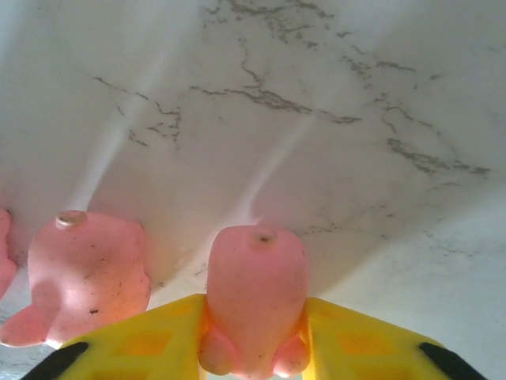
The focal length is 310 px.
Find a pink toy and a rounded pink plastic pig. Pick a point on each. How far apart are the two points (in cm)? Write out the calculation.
Pink toy: at (88, 279), depth: about 7.8 cm
Rounded pink plastic pig: at (258, 265), depth: about 7.8 cm
Offset across the image: about 4.3 cm
Depth offset = 7.8 - 7.8 = 0.0 cm
Straight-line distance = sqrt(offset across the image^2 + depth offset^2) = sqrt(4.3^2 + 0.0^2) = 4.3 cm
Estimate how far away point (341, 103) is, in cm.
8.5
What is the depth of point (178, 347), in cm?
6.3
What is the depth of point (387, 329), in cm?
6.9
